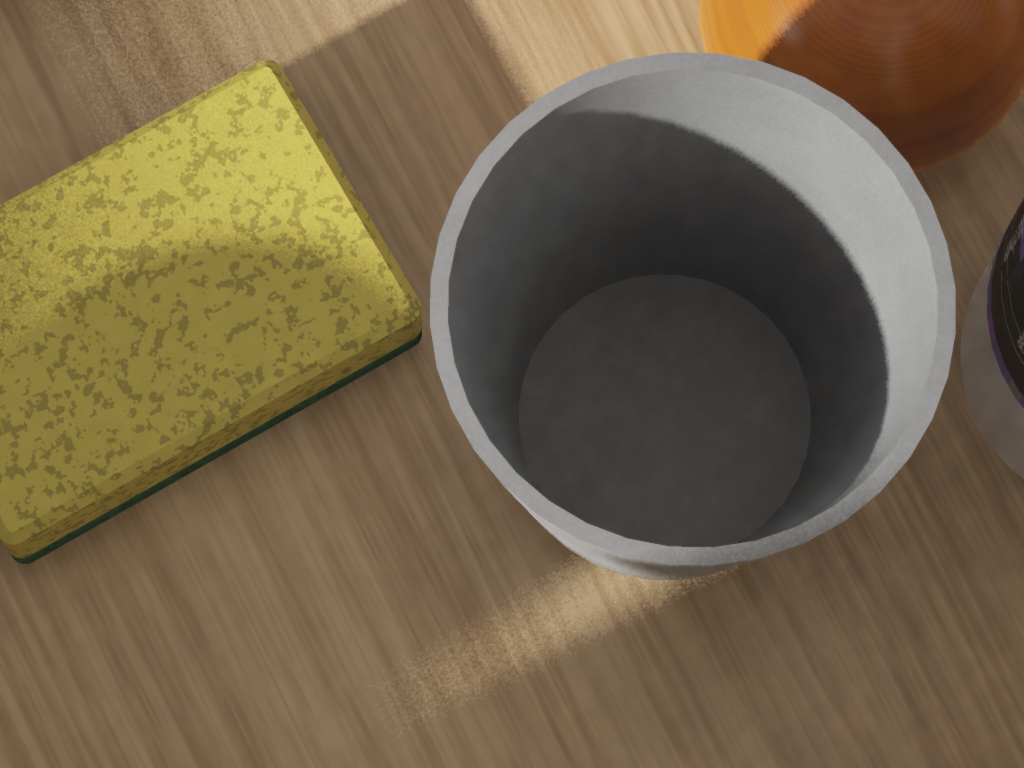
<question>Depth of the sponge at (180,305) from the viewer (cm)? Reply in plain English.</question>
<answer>73.7 centimeters.</answer>
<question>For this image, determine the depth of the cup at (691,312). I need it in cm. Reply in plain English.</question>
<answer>About 75.9 centimeters.</answer>
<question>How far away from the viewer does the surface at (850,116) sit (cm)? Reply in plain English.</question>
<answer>Somewhere near 67.1 centimeters.</answer>
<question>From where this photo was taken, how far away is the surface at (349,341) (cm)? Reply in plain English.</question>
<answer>The surface at (349,341) sits about 73.6 centimeters away.</answer>
